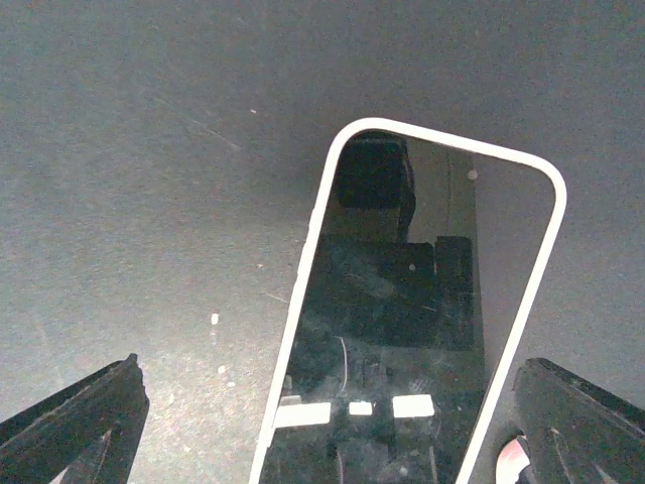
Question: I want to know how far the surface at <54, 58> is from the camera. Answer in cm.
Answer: 13.5 centimeters

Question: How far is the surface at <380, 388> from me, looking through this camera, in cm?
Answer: 14.8 centimeters

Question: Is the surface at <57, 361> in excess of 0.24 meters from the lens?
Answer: No

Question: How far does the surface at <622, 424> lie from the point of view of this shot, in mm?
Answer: 62 millimeters

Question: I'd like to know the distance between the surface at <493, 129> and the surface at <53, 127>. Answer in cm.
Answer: 15.3 centimeters

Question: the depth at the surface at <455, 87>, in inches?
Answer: 5.0 inches

